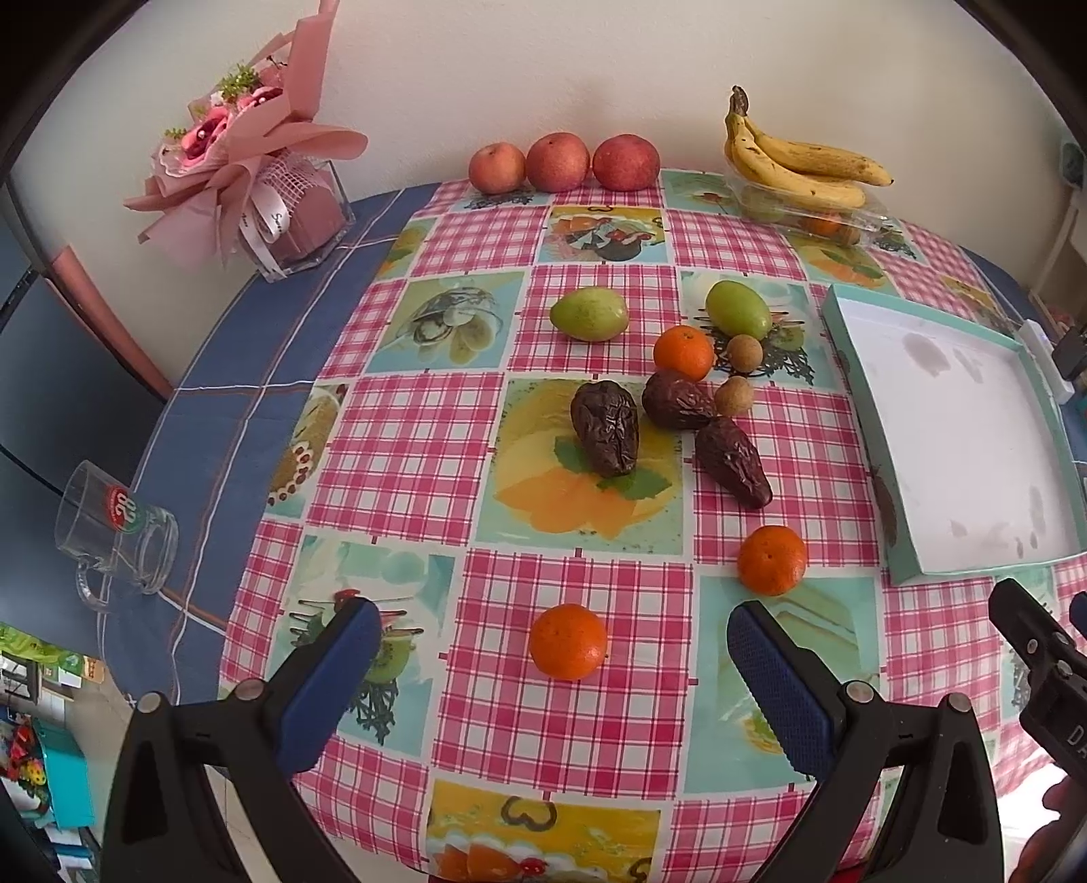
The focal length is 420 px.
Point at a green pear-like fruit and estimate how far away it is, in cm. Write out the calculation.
Pixel: (590, 314)
Opposite edges: (549, 314), (628, 314)
Size in the image = 628 − 549 = 79 px
Physical size ≈ 5.2 cm
Distance = focal length × physical size ÷ size in the image = 420 × 5.2 ÷ 79 = 27.6 cm
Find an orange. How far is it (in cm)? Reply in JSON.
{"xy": [772, 562], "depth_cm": 17.4}
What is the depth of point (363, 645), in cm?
9.3
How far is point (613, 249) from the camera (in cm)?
32.4
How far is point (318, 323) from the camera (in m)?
0.344
